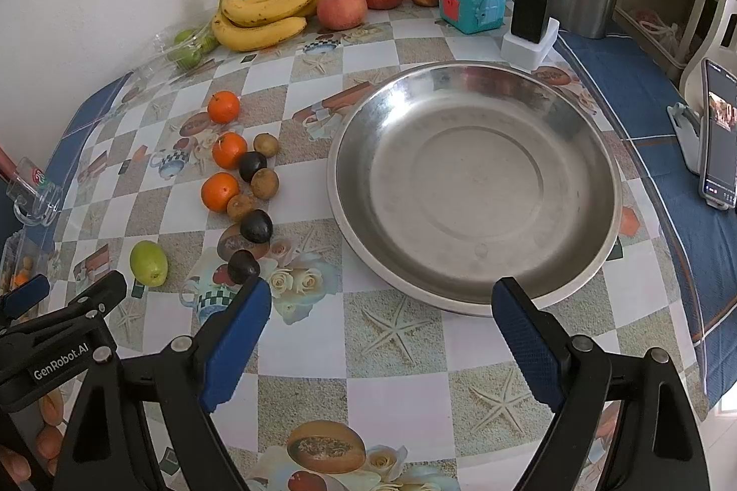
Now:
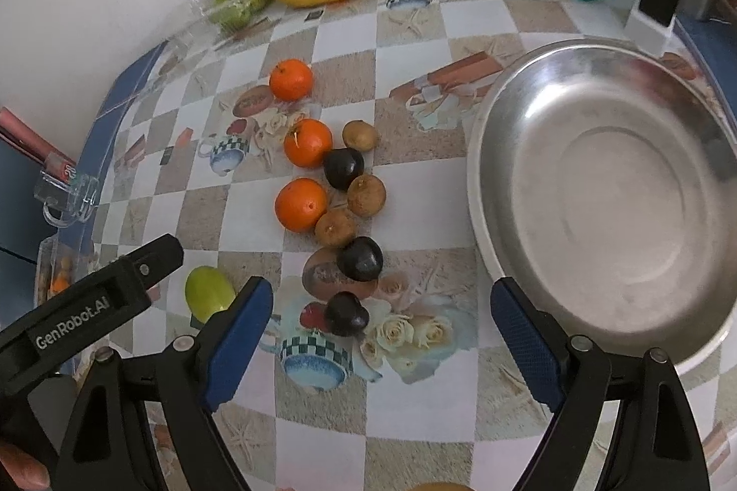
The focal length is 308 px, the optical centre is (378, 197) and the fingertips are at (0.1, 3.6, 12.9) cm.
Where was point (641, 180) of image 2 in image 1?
[496, 165]
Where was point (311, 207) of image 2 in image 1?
[225, 191]
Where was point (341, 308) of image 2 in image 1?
[239, 259]
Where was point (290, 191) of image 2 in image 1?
[211, 181]
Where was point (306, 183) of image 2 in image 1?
[224, 175]
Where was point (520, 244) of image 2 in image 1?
[377, 214]
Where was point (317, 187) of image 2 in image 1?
[231, 178]
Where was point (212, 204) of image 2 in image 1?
[157, 201]
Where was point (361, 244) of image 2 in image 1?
[256, 214]
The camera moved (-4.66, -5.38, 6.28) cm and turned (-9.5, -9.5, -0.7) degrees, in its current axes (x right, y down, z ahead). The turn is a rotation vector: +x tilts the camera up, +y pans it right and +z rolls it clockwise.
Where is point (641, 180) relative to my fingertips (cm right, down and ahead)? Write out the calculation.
In image 1: (496, 165)
Lens distortion: too large to triangulate
Depth ≈ 15.5 cm
Right of the camera ≈ 18.1 cm
Down from the camera ≈ -1.2 cm
From the fingertips = (right, down, depth) - fingertips = (18.1, -1.2, 15.5) - (0.1, 3.6, 12.9) = (18.0, -4.8, 2.6) cm
Between the fingers? no
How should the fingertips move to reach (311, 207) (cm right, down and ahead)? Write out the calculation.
In image 1: (225, 191)
Lens distortion: small
With the camera's turn undone = (225, 191) rotated by (9.5, 9.5, 0.7) degrees = (283, 140)
Shift in y = 140 - 207 = -67 px
Pixels from centre = 140 - 197 = -57 px
Depth = (focal length · move down - pixels from centre · move ahead) / shift = (308 · (-5.38) - (-57) · 6.28) / (-67) = (-1657.04 - (-357.96)) / (-67) = -1299.08 / (-67) = 19.4 cm
Right of the camera = (x - centre x) · depth / focal length = (311 - 378) · 19.4 / 308 = -4.2 cm
Down from the camera = (y - centre y) · depth / focal length = (207 - 197) · 19.4 / 308 = 0.6 cm
From the fingertips = (right, down, depth) - fingertips = (-4.2, 0.6, 19.4) - (0.1, 3.6, 12.9) = (-4.3, -3.0, 6.5) cm
Between the fingers? no
